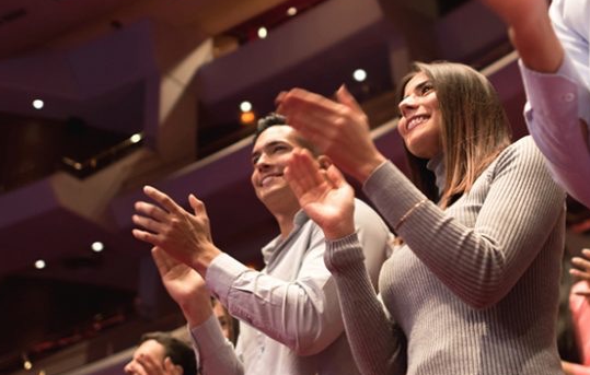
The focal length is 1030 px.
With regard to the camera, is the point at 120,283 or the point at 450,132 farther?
the point at 120,283

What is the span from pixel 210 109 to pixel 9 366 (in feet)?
17.0

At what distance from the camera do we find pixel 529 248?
185 cm

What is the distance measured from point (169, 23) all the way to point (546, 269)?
51.0 ft

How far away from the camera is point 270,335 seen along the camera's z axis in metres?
2.28

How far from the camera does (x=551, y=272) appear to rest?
1968 millimetres

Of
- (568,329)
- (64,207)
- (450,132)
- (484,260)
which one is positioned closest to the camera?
(484,260)

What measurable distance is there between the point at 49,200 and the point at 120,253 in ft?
6.99

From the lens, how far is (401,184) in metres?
1.78

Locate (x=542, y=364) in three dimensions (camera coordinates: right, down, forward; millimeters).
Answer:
(447, 320, 1862)

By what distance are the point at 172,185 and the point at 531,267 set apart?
1370 cm

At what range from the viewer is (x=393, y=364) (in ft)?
6.63

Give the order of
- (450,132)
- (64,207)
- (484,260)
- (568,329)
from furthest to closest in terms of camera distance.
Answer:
(64,207) → (568,329) → (450,132) → (484,260)

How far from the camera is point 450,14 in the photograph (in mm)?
15463

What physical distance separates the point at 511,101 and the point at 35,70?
8.73 m

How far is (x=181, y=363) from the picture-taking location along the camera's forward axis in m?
3.99

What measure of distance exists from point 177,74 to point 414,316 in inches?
589

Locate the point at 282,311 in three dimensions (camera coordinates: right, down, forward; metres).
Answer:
(-0.02, 0.27, 2.25)

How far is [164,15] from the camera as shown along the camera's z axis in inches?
666

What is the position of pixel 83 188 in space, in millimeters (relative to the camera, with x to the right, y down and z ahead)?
(-3274, 6, 16251)

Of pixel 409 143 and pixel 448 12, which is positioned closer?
pixel 409 143

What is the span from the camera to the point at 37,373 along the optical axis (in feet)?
45.9

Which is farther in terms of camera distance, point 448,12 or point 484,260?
point 448,12
